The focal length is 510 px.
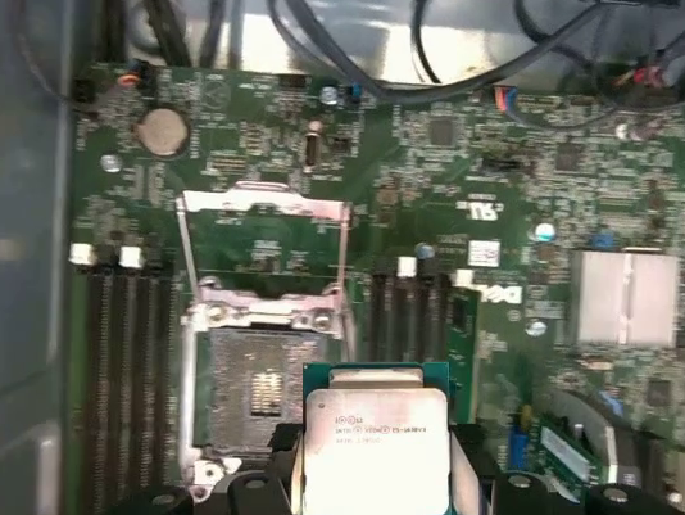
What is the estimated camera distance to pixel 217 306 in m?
0.222

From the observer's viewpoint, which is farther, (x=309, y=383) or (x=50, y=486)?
(x=50, y=486)

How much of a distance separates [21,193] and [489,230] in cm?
19.3

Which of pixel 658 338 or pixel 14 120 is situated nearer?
pixel 14 120

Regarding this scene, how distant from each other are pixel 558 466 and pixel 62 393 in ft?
0.692

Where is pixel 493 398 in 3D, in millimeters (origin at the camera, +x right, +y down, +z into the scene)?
(69, 65, 234)

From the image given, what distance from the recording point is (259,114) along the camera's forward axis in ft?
0.741

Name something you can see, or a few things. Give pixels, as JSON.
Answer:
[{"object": "cpu cover", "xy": [264, 197]}]

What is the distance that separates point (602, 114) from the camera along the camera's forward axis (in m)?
0.228

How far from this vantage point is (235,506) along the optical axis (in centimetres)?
10.1

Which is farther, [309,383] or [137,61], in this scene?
[137,61]

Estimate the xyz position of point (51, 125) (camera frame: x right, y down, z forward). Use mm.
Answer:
(-120, -55, 210)

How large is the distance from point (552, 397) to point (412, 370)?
0.085 metres

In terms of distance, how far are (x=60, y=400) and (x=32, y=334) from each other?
39mm

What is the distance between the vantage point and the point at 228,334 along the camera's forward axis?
0.741ft

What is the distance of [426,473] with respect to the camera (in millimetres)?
152

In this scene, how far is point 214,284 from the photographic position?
228mm

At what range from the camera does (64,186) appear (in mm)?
222
